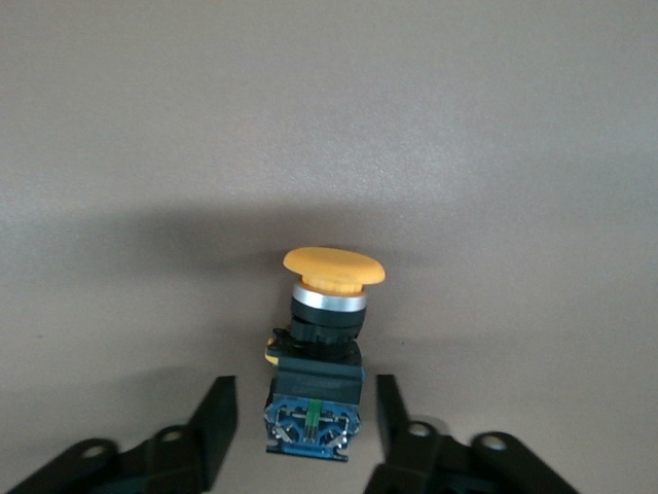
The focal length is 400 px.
Query: Estimate, in the real 3D scene, the distance from point (25, 444) to the button at (320, 355). Roughly is fine.
Result: 14 cm.
Query: Distance of the button at (320, 355) from the lens? Roughly is fine.
Result: 16 cm.
Query: I want to know how far point (416, 121) is from the camera. Roughly is fine.
Result: 17 cm.
Query: Point (441, 375) — depth? Roughly is fine.
Result: 18 cm.
Query: Work out how far point (156, 69) is from the camera's viewpoint. Roughly is fine.
Result: 16 cm.
Query: Estimate the distance between the camera and point (362, 331). Roughly is fine.
Result: 18 cm.
Query: Say the depth of point (352, 243). Roughly is fine.
Result: 17 cm.
Query: Could you estimate how far point (244, 384) is from the camera? Roughly is fine.
Result: 18 cm.
